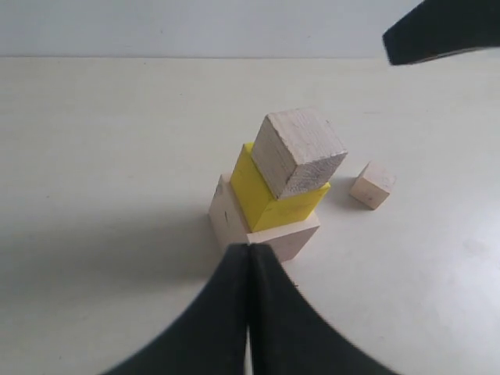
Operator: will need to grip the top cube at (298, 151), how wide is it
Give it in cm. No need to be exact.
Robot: 7 cm
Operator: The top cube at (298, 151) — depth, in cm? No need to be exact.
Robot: 28 cm
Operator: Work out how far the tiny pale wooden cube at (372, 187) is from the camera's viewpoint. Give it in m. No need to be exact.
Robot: 0.49 m
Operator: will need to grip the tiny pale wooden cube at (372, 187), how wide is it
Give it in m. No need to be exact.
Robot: 0.04 m
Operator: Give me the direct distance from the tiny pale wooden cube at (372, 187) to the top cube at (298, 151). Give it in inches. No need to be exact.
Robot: 10 in
